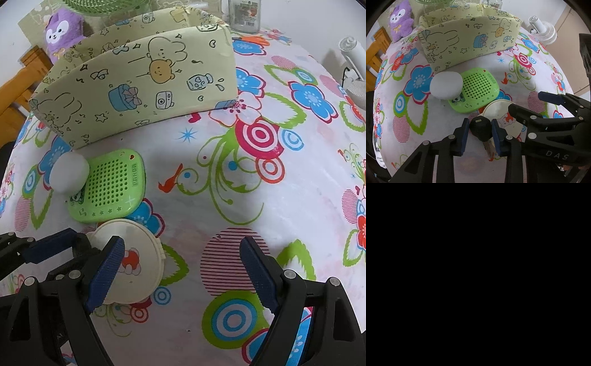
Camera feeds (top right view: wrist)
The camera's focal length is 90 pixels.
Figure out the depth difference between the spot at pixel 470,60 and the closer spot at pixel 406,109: ~48 mm.
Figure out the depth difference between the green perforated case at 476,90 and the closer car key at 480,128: ~32 mm.
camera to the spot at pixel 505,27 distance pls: ~117 mm.
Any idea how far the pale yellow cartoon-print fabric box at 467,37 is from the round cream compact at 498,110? ~128 mm.
